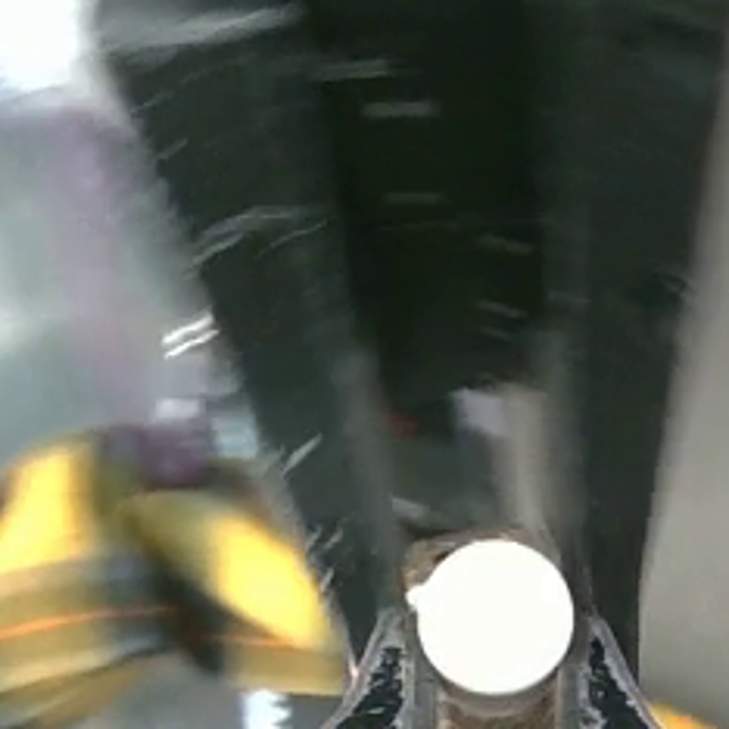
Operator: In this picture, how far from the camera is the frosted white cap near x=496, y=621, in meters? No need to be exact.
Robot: Around 0.12 m.
